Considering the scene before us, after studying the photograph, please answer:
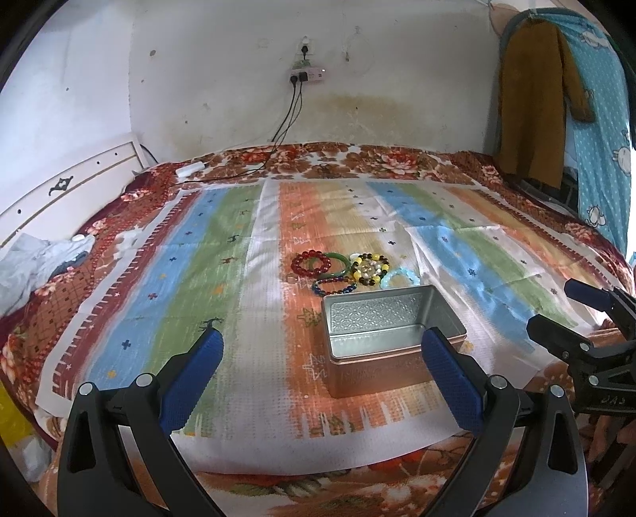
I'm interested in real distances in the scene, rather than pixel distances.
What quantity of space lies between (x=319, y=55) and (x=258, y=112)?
41.0cm

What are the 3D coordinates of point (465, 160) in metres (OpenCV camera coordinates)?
(0.757, -0.542, 1.051)

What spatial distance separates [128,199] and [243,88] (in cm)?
71.4

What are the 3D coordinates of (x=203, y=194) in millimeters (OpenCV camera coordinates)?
(-414, -236, 757)

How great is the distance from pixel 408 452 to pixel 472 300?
267 millimetres

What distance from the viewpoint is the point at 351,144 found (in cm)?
108.6

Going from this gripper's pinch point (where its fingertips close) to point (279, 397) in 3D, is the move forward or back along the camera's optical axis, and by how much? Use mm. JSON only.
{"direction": "forward", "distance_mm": 90}

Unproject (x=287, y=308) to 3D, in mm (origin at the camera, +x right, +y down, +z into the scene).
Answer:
(-48, 64, 338)

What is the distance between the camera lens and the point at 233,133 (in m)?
1.023

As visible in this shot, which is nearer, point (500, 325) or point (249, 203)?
point (500, 325)

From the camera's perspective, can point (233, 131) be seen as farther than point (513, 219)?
Yes

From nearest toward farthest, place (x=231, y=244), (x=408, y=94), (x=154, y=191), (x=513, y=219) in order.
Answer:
(x=231, y=244), (x=513, y=219), (x=154, y=191), (x=408, y=94)

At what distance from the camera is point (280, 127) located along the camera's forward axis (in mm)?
1036

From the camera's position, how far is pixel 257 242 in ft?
1.603

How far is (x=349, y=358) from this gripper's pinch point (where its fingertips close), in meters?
0.082

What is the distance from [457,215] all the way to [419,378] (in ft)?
1.922

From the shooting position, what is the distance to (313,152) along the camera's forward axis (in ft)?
3.473

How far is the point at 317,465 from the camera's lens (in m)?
0.161

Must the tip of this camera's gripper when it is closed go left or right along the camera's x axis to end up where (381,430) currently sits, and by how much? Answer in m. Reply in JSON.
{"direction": "right", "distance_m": 0.058}

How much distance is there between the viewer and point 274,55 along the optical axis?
0.814 meters

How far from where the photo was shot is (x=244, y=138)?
104.6cm

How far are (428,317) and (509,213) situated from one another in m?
0.759

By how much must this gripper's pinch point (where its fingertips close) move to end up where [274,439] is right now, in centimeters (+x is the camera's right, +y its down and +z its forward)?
(-4.4, 13.0, 5.1)

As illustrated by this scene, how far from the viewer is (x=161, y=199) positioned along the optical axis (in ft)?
2.405

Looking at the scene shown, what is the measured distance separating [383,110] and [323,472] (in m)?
1.319

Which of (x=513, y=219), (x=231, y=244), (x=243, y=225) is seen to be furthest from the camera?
(x=513, y=219)

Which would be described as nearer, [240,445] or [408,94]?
[240,445]
